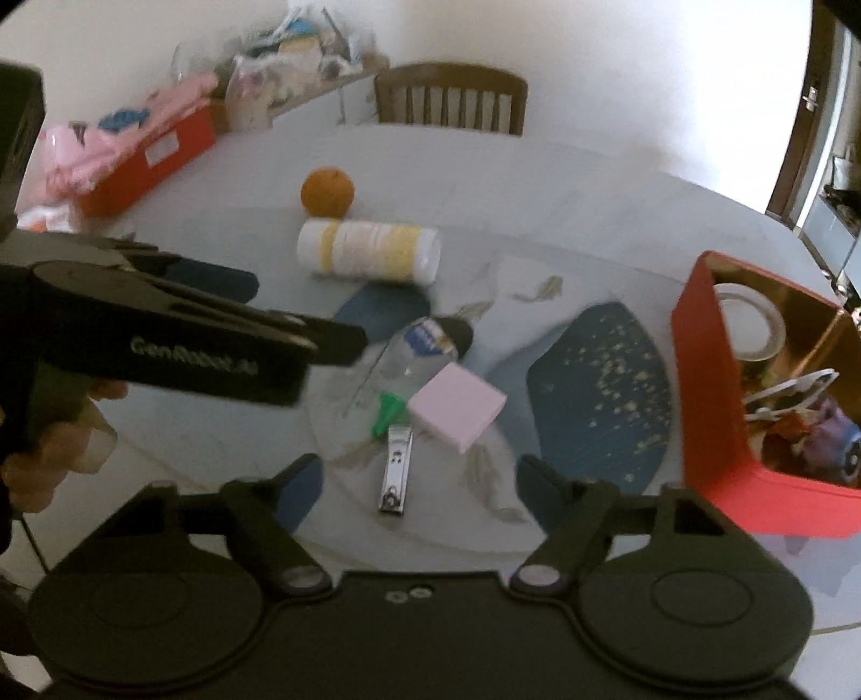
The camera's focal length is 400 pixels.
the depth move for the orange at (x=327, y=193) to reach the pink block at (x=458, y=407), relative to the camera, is closer
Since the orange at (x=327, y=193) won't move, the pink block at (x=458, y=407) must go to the left in the image to meet it.
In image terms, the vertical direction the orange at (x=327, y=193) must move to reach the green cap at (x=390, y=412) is down.
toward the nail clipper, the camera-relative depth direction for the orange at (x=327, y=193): closer
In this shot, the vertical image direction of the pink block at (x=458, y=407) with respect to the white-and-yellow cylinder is down.
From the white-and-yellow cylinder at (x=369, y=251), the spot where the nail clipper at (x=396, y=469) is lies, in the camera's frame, 0.9 inches to the right, 5.4 inches down and 2.8 inches back.
